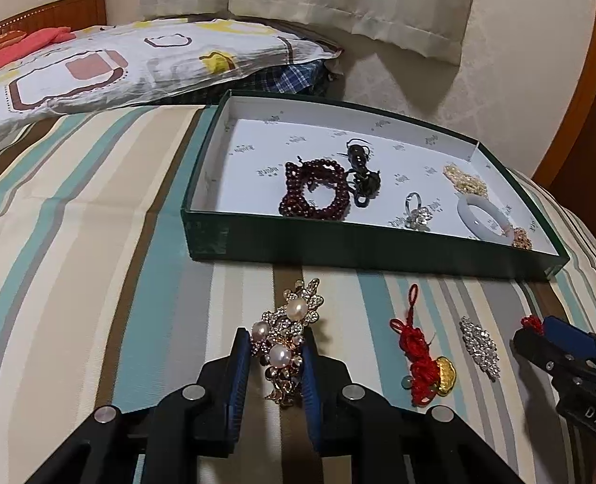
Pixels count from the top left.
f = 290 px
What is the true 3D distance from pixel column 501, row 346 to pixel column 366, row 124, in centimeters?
26.6 cm
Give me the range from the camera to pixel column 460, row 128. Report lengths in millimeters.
725 mm
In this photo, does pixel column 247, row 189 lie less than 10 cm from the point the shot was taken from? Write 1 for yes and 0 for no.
0
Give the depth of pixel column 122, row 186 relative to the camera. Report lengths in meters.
0.187 m
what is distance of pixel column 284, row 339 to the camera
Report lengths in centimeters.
10.9 cm
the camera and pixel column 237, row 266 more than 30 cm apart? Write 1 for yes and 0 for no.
0
